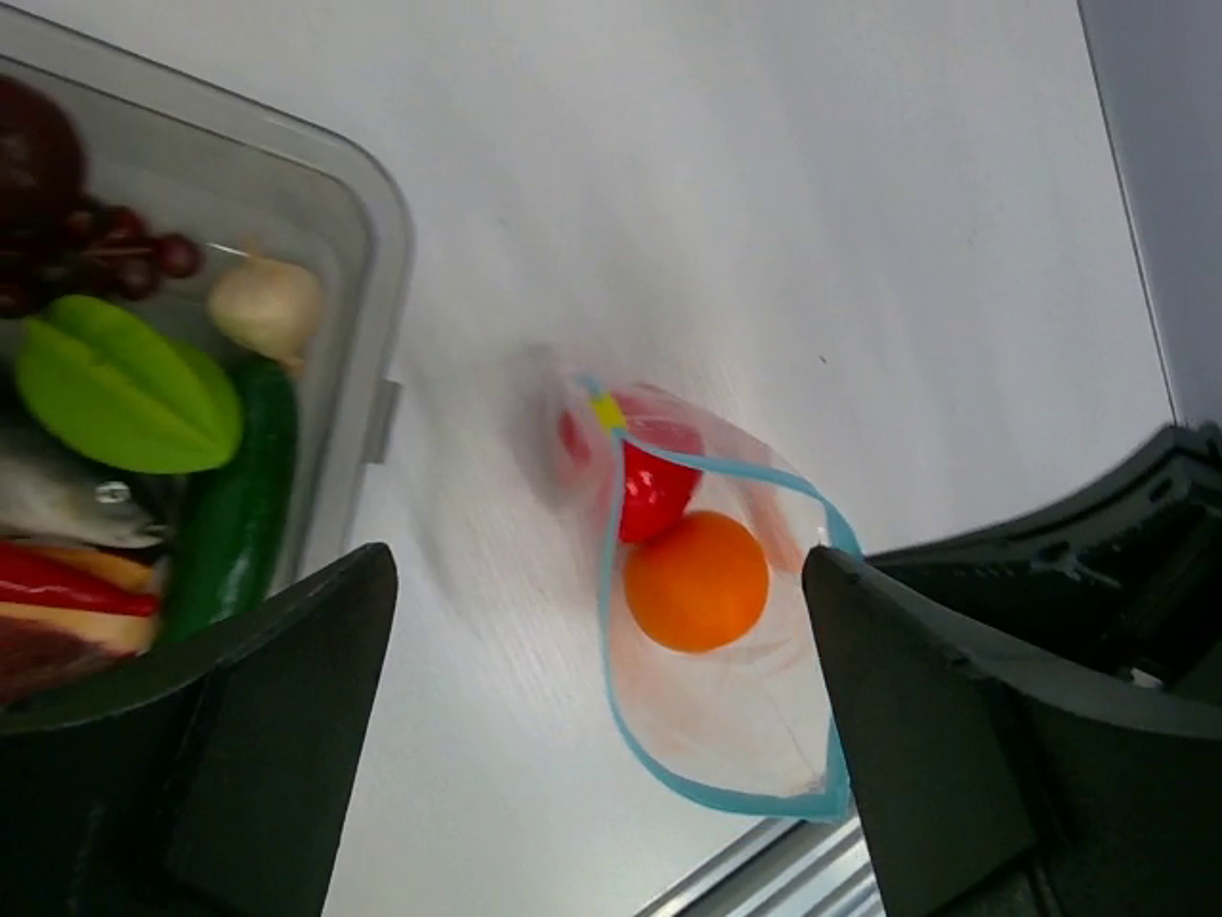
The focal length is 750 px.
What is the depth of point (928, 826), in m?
0.09
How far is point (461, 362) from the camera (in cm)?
40.1
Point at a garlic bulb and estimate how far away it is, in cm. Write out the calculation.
Position in the image: (264, 304)
Edge pixels: (246, 346), (291, 264)
Span in the image = sqrt((291 - 246)**2 + (346 - 264)**2) = 94 px
True span ~ 4.2 cm
Distance = focal length * true span / span in the image = 750 * 4.2 / 94 = 33.5 cm
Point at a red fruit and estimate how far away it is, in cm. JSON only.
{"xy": [659, 488], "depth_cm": 38.0}
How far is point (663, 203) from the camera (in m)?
0.44
